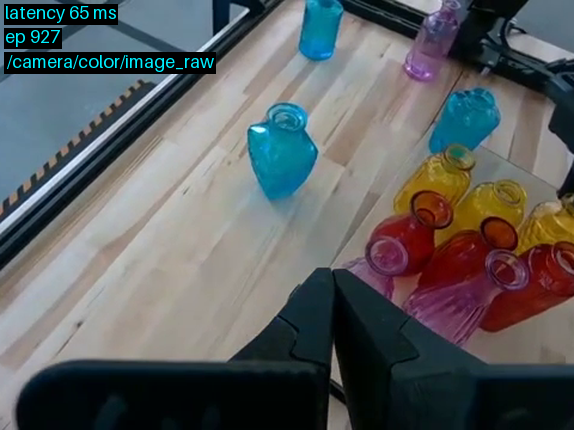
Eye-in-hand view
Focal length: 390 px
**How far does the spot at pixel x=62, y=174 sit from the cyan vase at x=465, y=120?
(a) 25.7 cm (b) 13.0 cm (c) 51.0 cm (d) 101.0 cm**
c

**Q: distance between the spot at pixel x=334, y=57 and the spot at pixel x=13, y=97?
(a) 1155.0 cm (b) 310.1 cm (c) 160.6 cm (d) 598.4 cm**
c

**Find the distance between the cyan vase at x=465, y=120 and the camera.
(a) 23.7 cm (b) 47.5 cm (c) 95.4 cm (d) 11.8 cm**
b

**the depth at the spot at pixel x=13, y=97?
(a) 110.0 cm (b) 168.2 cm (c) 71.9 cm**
b

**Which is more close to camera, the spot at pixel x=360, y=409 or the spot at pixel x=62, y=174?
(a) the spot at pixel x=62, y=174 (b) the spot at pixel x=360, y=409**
b

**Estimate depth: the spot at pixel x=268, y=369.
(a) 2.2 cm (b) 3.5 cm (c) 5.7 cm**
b

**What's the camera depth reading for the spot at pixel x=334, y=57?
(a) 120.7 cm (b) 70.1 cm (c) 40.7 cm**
b

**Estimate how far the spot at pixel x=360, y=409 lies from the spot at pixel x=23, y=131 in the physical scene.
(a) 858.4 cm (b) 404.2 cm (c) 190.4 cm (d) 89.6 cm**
c

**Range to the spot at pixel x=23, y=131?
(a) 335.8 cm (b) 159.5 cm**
b

